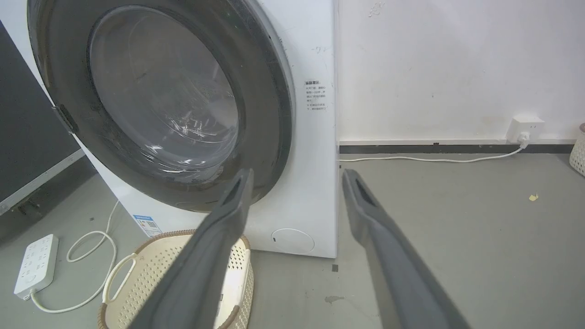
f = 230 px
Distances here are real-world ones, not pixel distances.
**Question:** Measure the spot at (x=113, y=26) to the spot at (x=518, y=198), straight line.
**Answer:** about 114.0cm

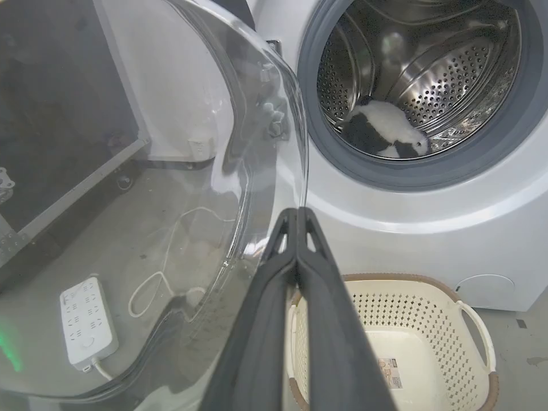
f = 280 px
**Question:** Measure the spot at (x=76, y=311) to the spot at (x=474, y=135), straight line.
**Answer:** about 94.1cm

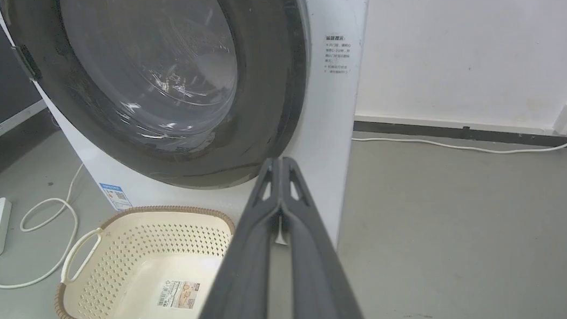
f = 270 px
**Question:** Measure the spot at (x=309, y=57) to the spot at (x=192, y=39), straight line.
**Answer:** about 19.8cm

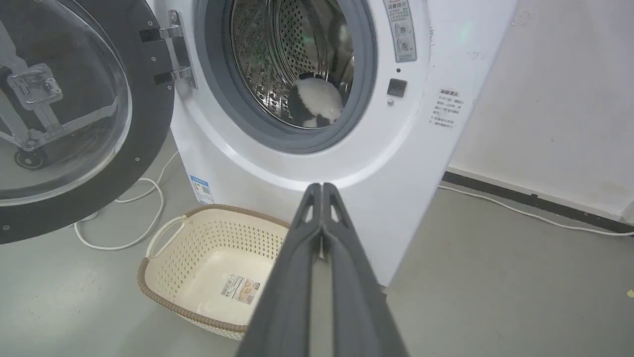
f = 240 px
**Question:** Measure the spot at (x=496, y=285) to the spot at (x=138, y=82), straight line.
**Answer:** about 92.6cm

